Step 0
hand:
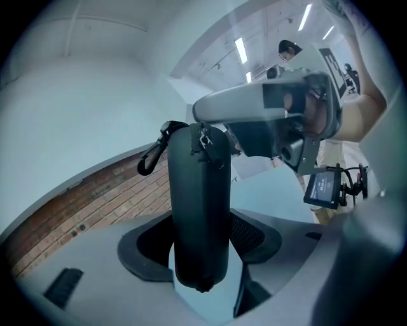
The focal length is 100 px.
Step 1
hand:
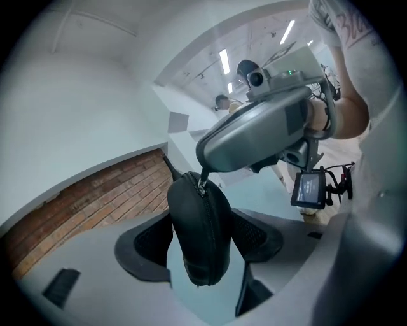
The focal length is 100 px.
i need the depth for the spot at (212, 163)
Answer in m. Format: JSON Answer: {"estimate_m": 0.060}
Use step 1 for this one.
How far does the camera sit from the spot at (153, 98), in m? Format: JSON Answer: {"estimate_m": 0.865}
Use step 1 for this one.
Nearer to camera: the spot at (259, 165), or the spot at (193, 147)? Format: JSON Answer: {"estimate": "spot at (259, 165)"}
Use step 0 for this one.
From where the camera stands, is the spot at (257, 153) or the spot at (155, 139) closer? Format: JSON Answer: {"estimate": "spot at (257, 153)"}
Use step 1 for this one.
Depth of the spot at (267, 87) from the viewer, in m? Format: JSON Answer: {"estimate_m": 0.083}
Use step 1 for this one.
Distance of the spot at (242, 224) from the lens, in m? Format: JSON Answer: {"estimate_m": 0.081}
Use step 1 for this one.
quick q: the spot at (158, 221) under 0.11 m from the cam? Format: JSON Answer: {"estimate": true}
